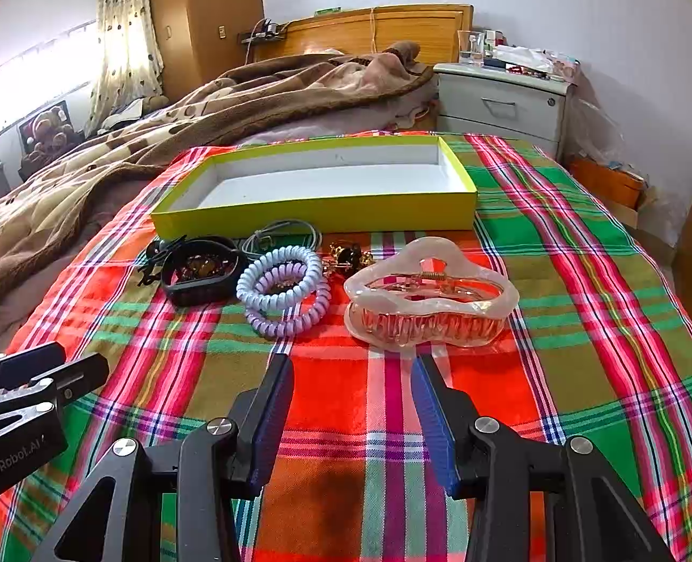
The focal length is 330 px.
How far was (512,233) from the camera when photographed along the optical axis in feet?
0.80

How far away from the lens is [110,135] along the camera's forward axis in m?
1.14

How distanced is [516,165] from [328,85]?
93.0 cm

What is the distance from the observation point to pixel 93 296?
22.4 centimetres

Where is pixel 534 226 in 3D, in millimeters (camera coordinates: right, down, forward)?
(159, -46, 244)

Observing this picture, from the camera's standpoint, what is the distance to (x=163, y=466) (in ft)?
0.21

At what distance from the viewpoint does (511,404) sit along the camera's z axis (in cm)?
13.7

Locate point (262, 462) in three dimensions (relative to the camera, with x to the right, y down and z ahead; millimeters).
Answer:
(-21, 46, 72)

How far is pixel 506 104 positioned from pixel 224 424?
0.98m

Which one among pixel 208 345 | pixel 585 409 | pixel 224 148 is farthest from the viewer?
pixel 224 148

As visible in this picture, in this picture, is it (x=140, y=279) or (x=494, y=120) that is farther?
(x=494, y=120)

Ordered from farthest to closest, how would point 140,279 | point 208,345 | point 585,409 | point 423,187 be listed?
point 423,187 → point 140,279 → point 208,345 → point 585,409

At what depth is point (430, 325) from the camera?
0.16 meters

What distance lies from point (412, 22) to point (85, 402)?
1569 mm

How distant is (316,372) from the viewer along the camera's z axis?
0.16 meters

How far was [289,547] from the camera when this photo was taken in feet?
0.32

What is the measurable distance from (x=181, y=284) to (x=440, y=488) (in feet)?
0.64

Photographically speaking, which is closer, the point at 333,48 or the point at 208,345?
the point at 208,345

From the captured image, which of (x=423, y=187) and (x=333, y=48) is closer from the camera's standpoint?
(x=423, y=187)

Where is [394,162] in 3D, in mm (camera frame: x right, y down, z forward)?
(55, -136, 357)

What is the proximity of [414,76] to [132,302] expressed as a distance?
986mm

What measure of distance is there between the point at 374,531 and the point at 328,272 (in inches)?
6.18

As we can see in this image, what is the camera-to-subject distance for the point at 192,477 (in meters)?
0.06
